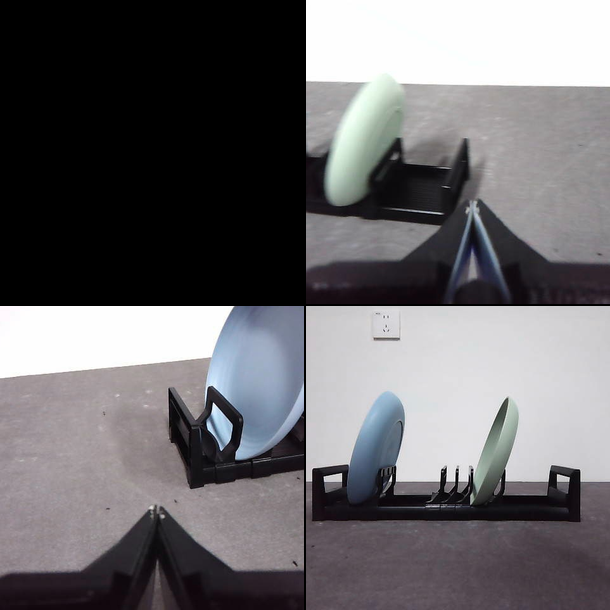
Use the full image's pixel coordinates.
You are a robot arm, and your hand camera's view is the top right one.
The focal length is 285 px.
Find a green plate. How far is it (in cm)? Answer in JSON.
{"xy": [364, 145], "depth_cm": 34.0}
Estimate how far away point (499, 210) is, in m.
0.43
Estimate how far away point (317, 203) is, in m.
0.43
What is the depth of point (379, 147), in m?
0.39
